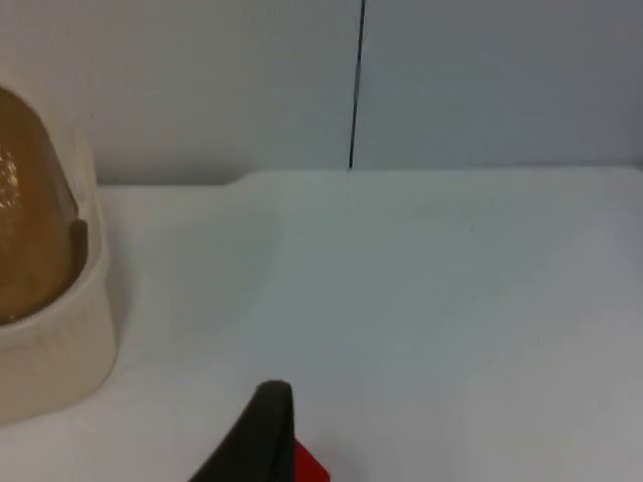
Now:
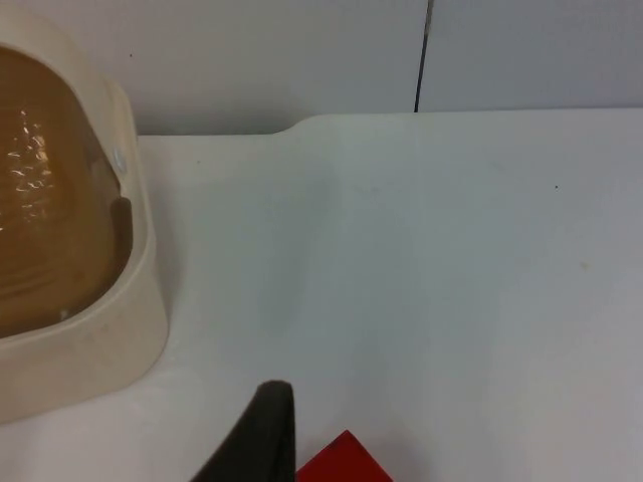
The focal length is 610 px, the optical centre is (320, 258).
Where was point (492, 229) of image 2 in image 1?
[417, 266]
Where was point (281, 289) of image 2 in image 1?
[225, 317]
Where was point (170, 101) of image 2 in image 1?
[126, 156]
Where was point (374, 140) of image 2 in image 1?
[312, 191]
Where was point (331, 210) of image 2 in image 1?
[272, 249]
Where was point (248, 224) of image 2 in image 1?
[196, 261]
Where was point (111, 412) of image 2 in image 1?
[56, 428]
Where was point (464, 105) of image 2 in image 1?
[392, 165]
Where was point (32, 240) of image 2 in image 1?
out of view
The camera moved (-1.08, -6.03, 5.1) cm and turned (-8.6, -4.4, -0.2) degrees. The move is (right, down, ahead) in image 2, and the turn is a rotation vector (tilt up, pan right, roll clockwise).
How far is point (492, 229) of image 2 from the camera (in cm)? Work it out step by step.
Match in image 1: (417, 266)
Lens distortion: small
Corrected for the turn = (417, 266) rotated by (8.6, 4.4, 0.2) degrees = (467, 174)
Parallax in y = 174 - 229 = -55 px
Pixels from centre = 174 - 258 = -84 px
Depth = (focal length * move down - pixels from centre * move ahead) / parallax = (610 * (-6.03) - (-84) * 5.1) / (-55) = (-3678.3 - (-428.4)) / (-55) = -3249.9 / (-55) = 59.1 cm
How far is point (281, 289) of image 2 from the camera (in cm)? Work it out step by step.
Match in image 1: (225, 317)
Lens distortion: small
Corrected for the turn = (225, 317) rotated by (8.6, 4.4, 0.2) degrees = (273, 225)
Parallax in y = 225 - 289 = -64 px
Pixels from centre = 225 - 258 = -33 px
Depth = (focal length * move down - pixels from centre * move ahead) / parallax = (610 * (-6.03) - (-33) * 5.1) / (-64) = (-3678.3 - (-168.3)) / (-64) = -3510 / (-64) = 54.8 cm
